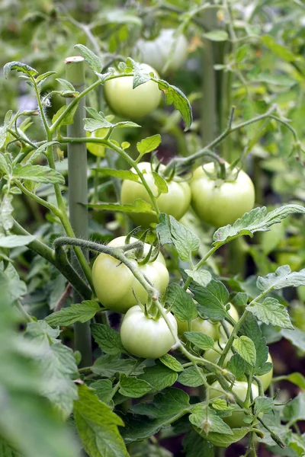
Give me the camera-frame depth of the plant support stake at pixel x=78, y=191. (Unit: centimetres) 81.1 cm
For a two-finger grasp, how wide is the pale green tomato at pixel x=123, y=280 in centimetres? 6.7 cm
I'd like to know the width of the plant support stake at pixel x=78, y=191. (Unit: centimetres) 1.6 cm
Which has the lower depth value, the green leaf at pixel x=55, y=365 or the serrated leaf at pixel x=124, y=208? the green leaf
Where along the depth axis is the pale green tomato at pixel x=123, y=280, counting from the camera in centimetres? 71.3 cm
